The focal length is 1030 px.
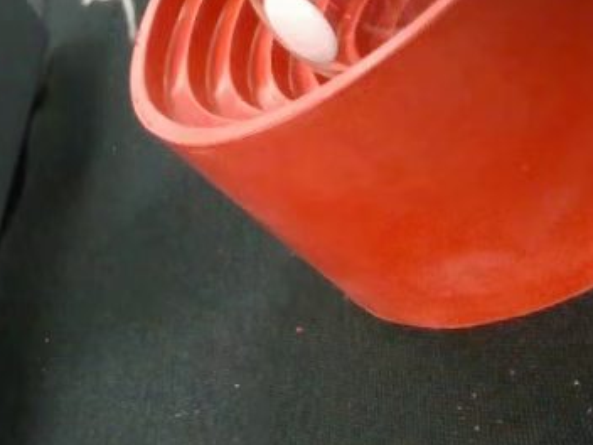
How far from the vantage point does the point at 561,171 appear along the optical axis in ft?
0.431

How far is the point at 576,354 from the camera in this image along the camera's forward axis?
5.49 inches

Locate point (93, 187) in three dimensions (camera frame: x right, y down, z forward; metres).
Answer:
(-0.055, -0.009, 0.281)

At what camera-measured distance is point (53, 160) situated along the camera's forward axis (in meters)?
0.312

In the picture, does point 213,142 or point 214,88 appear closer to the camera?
point 213,142

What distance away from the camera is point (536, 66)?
12.2cm

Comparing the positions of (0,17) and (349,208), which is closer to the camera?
(349,208)

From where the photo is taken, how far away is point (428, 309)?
0.511 ft

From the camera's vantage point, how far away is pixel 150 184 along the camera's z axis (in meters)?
0.258

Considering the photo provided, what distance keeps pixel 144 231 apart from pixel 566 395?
0.433 feet

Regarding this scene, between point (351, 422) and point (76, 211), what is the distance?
14.0 centimetres

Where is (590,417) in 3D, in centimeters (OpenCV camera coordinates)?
(3.8, 2.5, 13.2)

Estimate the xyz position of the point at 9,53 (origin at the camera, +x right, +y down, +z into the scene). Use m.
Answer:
(-0.095, -0.056, 0.344)

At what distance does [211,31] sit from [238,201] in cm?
3.9

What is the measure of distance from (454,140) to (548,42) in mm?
15

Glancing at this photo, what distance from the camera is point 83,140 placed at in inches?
12.02

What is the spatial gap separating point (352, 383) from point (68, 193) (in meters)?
0.149

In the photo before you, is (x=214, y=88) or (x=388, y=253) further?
(x=214, y=88)

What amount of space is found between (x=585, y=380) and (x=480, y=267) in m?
0.021

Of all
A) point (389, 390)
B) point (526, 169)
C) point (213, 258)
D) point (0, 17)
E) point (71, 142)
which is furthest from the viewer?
point (0, 17)

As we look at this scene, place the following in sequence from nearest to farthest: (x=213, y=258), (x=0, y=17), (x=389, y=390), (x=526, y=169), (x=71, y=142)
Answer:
1. (x=526, y=169)
2. (x=389, y=390)
3. (x=213, y=258)
4. (x=71, y=142)
5. (x=0, y=17)

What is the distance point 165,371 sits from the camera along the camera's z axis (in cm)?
20.4

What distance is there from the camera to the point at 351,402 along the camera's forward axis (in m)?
0.163
